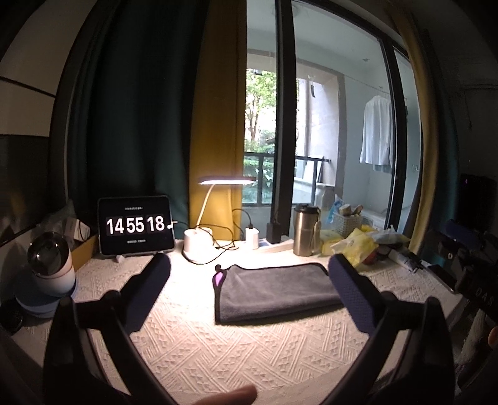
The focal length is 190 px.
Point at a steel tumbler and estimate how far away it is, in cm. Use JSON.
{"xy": [305, 230], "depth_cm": 56.8}
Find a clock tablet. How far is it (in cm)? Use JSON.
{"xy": [135, 224], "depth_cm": 51.4}
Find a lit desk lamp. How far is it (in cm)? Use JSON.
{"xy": [197, 245], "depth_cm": 55.7}
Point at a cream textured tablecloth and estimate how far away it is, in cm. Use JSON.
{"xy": [243, 348], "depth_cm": 24.8}
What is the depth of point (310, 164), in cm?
251.2
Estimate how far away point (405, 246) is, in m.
0.550
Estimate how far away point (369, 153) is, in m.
1.687
